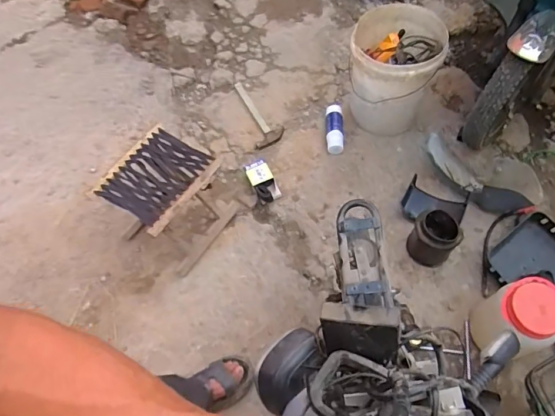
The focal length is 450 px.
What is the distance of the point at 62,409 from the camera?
31.1 centimetres

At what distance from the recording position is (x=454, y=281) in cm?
135.5

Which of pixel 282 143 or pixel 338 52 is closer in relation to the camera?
pixel 282 143

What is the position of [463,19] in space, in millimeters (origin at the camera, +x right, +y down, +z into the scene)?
(835, -846, 1943)

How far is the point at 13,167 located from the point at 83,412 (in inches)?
69.05

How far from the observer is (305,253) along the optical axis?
144.3 centimetres

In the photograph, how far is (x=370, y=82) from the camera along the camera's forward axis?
54.52 inches

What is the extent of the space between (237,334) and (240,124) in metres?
0.778

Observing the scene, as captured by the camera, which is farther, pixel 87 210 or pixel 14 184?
pixel 14 184

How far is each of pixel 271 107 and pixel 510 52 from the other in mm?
855

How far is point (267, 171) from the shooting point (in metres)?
1.517

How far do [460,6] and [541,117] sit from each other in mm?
682

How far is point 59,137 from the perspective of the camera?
5.928 ft

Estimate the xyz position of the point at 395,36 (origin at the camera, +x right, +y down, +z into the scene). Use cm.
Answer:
(39.8, -57.6, 147.1)

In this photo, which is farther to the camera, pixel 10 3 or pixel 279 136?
pixel 10 3

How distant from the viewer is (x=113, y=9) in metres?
2.162

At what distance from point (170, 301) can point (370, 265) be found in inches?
31.29

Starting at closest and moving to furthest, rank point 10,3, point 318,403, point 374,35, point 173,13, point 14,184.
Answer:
point 318,403
point 374,35
point 14,184
point 173,13
point 10,3

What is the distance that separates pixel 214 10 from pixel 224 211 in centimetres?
110.5

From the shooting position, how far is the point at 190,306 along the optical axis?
1.352 m

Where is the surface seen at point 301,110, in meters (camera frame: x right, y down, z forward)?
(0.095, -0.374, 1.702)

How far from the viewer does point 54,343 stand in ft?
1.064

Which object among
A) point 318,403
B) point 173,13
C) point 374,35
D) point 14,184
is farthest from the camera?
point 173,13
